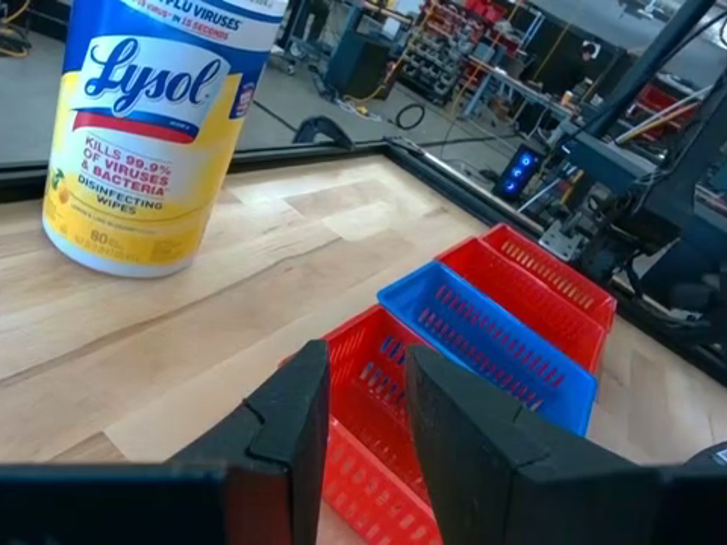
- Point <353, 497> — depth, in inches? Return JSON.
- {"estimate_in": 9.7}
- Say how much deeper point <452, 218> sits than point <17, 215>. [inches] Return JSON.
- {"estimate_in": 17.3}
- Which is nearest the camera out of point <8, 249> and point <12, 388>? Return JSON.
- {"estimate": "point <12, 388>"}
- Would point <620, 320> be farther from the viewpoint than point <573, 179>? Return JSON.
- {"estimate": false}
